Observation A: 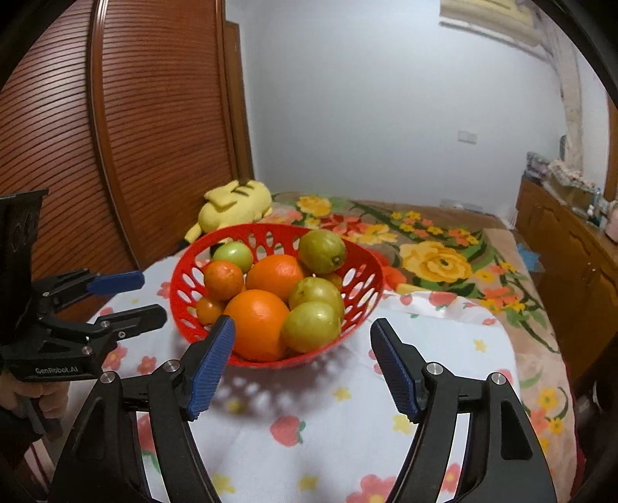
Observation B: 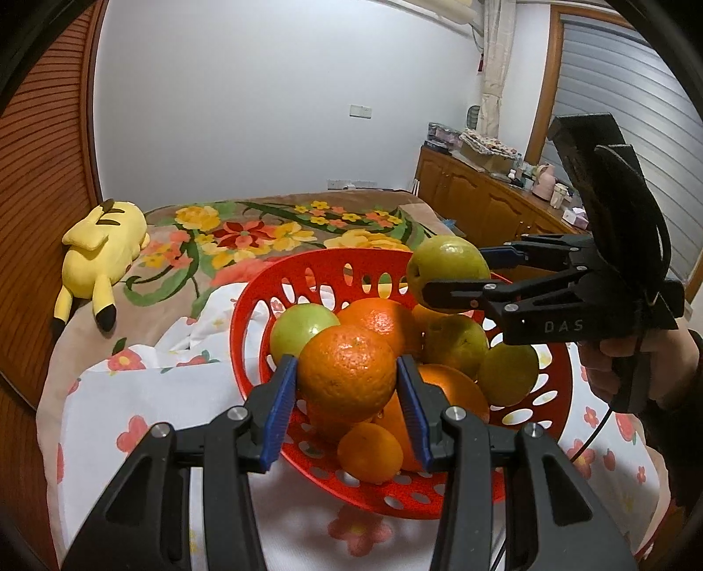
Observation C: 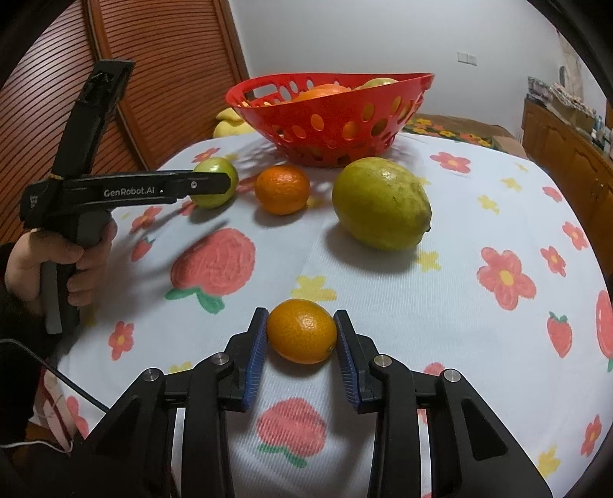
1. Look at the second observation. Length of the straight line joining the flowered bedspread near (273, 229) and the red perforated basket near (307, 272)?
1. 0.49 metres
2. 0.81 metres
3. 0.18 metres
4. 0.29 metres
2.
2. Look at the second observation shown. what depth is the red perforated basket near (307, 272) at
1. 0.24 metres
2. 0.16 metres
1.
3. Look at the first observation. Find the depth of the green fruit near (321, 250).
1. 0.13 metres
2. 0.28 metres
2.
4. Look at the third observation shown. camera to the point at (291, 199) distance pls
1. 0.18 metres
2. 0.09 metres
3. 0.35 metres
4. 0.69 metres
1.
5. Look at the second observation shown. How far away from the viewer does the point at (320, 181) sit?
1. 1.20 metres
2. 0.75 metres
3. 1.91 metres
3.
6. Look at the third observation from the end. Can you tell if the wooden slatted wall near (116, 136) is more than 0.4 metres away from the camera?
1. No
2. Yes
2.
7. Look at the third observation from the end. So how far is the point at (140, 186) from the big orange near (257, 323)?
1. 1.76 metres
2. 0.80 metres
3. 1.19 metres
2.
